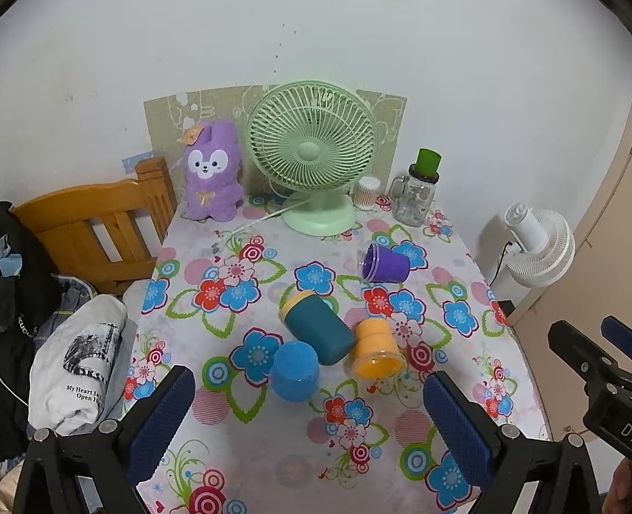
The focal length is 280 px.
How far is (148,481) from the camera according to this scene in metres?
0.22

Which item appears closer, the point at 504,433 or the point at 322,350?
the point at 504,433

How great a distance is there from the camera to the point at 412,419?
331mm

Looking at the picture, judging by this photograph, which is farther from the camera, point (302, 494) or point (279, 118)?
point (279, 118)

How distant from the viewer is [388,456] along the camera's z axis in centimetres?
29.2

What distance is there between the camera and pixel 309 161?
0.43 metres

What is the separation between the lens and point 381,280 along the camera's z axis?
49.0 centimetres

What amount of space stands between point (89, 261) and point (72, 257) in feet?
0.22

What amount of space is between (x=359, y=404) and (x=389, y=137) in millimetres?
596

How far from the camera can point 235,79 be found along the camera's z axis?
48.2cm

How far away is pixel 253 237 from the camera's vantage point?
0.58m

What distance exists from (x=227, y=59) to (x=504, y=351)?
80.2 centimetres

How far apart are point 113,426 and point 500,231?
3.846ft

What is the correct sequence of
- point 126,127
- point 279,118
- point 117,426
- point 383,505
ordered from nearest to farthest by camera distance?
point 117,426, point 383,505, point 279,118, point 126,127

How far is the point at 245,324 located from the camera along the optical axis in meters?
0.43

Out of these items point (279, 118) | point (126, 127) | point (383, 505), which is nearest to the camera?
point (383, 505)

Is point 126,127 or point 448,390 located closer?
point 448,390

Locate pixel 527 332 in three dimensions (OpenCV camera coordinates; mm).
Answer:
(1235, 392, 1202)

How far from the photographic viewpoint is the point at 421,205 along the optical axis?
603 mm

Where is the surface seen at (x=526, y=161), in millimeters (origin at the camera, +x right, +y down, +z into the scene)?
(703, -344, 686)

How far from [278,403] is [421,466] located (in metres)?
0.23

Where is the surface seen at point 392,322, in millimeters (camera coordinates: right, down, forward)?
(131, 111, 449)

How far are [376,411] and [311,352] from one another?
14.1cm
